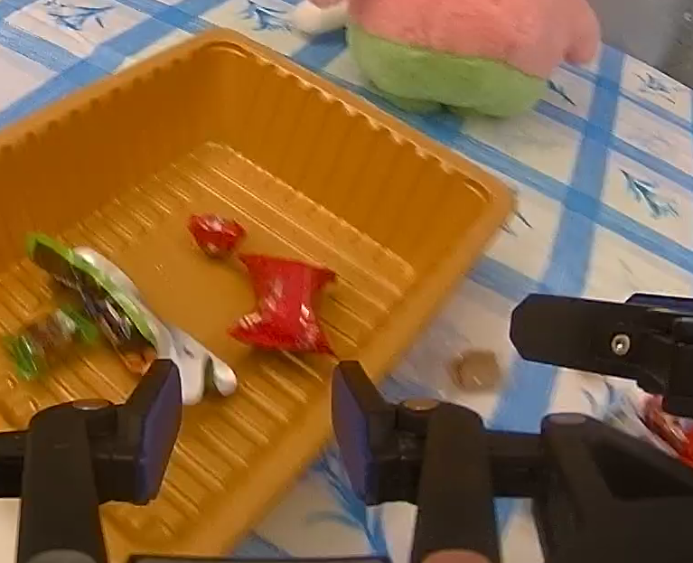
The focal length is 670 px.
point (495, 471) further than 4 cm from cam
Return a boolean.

True

